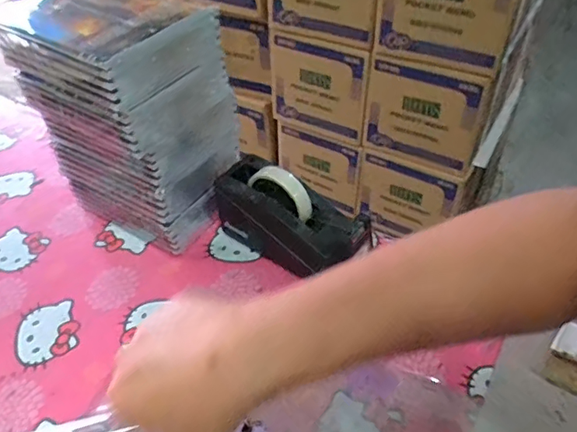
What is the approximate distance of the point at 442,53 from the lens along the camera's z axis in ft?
3.982

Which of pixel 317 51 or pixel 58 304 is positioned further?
pixel 317 51

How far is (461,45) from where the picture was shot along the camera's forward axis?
118.1 cm

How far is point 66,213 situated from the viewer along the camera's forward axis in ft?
2.461

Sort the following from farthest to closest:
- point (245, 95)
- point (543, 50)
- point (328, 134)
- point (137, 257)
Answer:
point (245, 95) > point (328, 134) > point (543, 50) > point (137, 257)

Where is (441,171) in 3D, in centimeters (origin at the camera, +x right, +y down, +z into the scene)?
(41.6, -12.2, 140.3)

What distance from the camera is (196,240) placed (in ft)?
2.285

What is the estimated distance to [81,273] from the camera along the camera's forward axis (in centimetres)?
67.2

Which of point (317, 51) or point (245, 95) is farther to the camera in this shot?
point (245, 95)

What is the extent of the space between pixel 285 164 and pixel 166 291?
1081mm

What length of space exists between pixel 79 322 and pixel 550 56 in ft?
3.418

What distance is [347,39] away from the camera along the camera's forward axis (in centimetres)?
132.1

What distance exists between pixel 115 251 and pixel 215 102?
244 mm

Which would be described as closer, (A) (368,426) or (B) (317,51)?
(A) (368,426)

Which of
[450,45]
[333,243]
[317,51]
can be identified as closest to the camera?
[333,243]

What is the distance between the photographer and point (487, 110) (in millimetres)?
1292

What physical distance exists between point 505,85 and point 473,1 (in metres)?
0.333

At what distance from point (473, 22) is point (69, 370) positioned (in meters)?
1.049

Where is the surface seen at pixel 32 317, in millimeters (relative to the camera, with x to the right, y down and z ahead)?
(-311, 123, 624)

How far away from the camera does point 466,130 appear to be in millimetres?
1305

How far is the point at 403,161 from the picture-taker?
1.453 meters

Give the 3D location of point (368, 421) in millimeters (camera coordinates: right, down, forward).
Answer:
(80, 205, 514)

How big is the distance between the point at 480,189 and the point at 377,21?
0.556m
